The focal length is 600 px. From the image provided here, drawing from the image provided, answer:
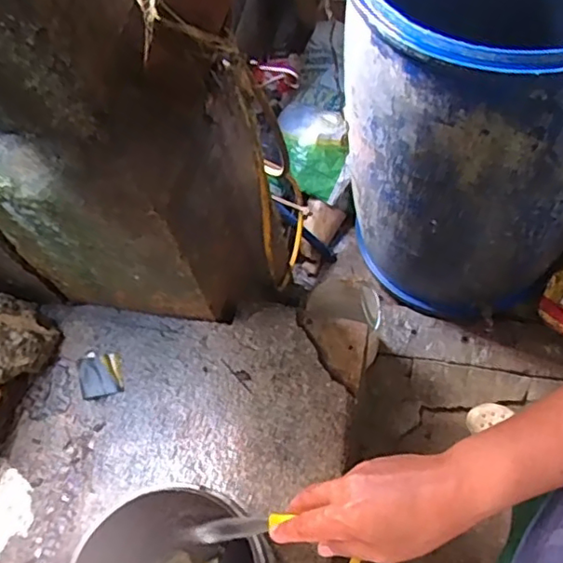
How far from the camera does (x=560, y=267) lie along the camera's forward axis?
1370 millimetres

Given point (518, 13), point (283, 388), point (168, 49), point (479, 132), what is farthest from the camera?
point (518, 13)

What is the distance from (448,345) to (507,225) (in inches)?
18.23

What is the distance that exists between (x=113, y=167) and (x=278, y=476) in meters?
0.53

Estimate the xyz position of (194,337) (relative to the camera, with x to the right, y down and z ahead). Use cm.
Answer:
(-14.9, 9.9, 107.2)

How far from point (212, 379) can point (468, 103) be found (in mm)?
613

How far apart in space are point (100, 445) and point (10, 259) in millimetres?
335

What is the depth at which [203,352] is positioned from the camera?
3.475 feet

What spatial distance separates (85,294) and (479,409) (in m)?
0.93

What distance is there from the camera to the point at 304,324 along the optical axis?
1064mm

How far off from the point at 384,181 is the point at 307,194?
0.51 m

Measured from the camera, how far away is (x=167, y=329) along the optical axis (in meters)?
1.09

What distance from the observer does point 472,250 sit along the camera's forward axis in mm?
1209

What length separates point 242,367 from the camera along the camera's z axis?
103.8 cm

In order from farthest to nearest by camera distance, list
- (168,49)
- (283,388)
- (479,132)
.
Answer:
(283,388) → (479,132) → (168,49)

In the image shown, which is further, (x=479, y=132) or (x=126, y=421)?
(x=126, y=421)

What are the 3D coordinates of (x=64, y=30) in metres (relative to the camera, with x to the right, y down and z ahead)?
(-0.237, -0.278, 0.692)

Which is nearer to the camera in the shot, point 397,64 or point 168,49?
point 168,49

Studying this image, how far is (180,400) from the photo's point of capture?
3.381 ft

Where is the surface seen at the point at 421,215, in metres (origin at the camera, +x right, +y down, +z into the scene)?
(0.280, -0.131, 1.162)

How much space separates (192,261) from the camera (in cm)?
93.6

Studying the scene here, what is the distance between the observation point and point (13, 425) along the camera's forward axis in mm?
1053

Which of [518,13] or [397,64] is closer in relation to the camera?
[397,64]
